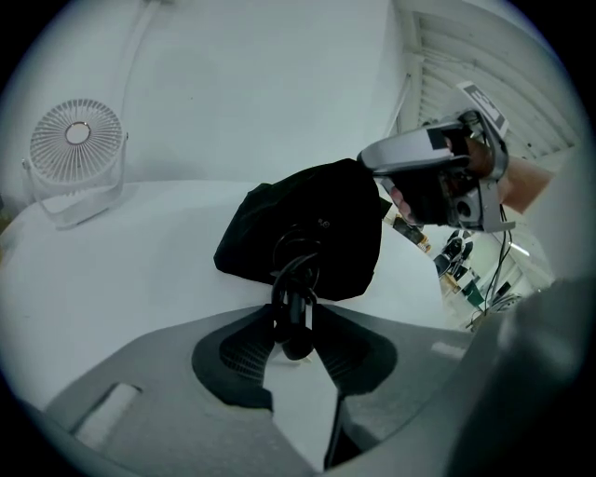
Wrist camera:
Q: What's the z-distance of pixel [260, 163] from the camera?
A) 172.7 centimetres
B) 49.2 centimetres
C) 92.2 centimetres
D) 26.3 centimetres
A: B)
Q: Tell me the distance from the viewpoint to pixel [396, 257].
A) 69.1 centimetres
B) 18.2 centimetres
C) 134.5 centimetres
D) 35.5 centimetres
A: D)
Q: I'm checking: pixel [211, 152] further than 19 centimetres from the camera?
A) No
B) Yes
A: B)
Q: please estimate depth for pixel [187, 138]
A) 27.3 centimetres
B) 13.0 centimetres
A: A)
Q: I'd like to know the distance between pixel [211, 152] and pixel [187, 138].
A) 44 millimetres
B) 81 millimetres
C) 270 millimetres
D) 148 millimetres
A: B)
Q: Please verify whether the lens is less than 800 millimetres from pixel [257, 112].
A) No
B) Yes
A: B)
